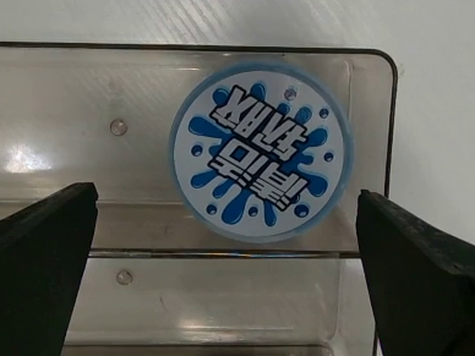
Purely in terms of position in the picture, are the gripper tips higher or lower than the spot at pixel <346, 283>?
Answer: higher
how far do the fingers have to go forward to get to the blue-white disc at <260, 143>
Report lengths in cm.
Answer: 2.2 cm
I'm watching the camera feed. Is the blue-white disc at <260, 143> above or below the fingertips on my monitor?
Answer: above
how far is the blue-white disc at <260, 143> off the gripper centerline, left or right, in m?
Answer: 0.012 m right
